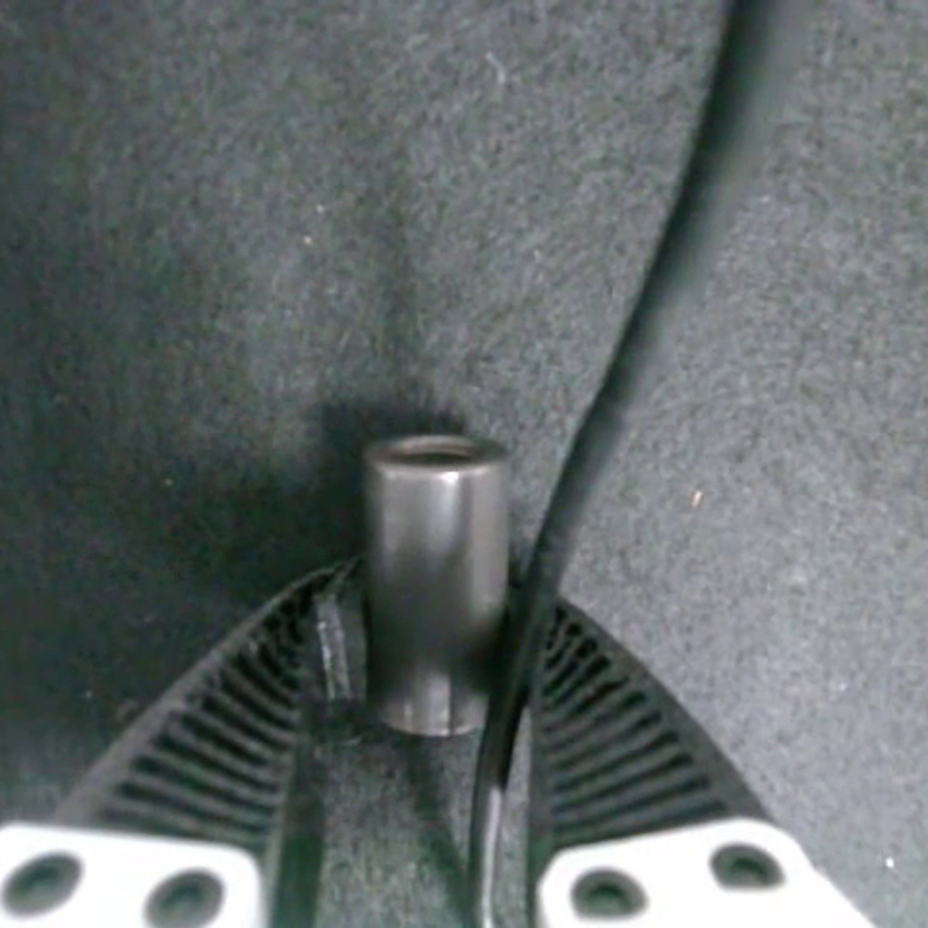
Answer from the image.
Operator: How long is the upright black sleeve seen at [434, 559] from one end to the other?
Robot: Around 1.5 inches
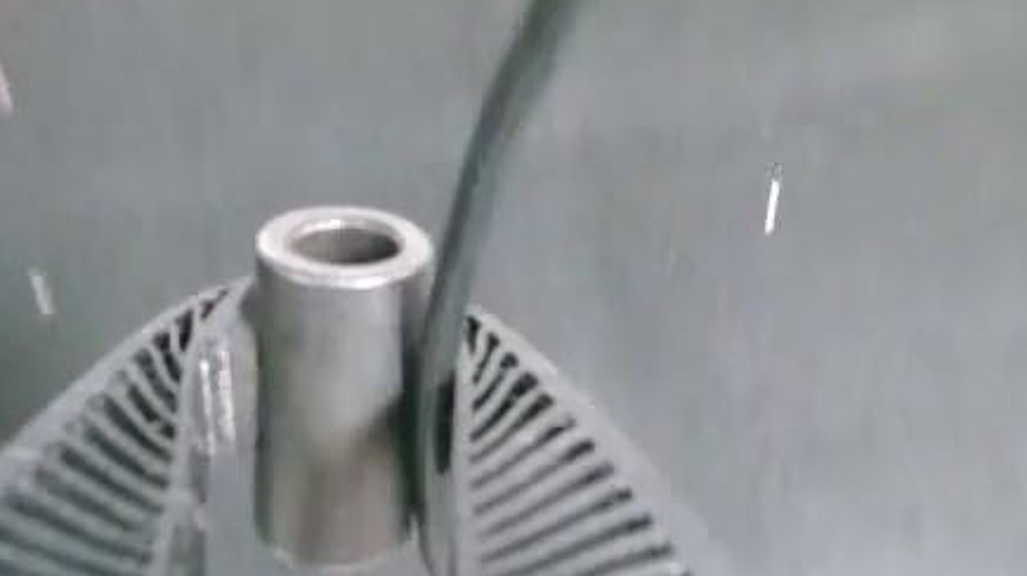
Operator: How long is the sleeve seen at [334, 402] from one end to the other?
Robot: Around 1.6 inches
